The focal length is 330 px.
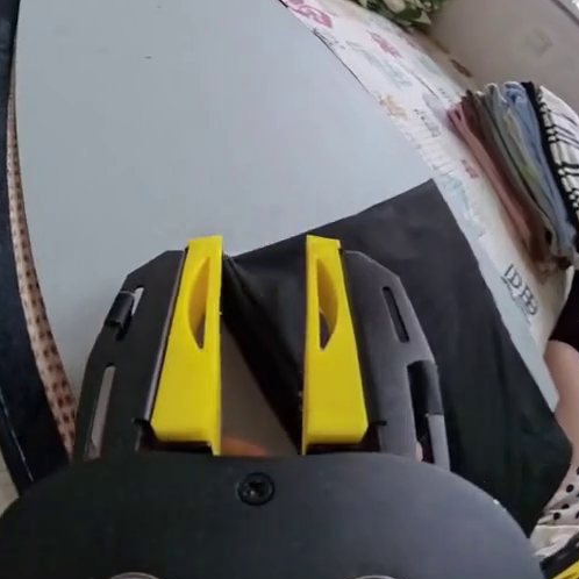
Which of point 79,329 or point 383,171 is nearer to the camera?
point 79,329

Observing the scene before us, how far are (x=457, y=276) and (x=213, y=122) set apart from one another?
0.917ft

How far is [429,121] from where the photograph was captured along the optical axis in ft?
1.85

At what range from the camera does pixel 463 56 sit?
114.9 cm

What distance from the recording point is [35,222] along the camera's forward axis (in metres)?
0.17

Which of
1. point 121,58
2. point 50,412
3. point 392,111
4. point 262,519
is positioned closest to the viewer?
point 262,519

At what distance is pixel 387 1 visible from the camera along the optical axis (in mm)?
920

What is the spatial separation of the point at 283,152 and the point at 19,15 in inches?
14.18

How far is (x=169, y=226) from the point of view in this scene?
21.1 centimetres

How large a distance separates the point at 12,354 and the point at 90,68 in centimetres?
26.1

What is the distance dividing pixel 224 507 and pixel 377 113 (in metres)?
0.50

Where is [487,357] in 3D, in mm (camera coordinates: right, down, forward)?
(196, 73, 293)

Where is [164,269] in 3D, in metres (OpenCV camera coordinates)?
(-0.039, -0.006, 0.098)

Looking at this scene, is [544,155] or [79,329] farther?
[544,155]

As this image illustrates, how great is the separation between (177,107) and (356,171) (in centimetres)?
19.6

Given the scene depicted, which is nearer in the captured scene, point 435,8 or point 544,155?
point 544,155

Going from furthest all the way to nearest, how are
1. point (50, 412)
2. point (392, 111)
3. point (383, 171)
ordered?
point (392, 111)
point (383, 171)
point (50, 412)

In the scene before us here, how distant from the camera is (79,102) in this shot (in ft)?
0.68

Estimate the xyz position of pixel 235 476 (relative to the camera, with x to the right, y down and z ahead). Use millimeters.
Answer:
(-9, 33, 53)

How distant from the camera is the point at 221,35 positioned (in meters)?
0.34

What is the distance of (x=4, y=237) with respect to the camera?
156mm

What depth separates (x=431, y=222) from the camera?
0.32 metres

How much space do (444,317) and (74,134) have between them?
0.34m
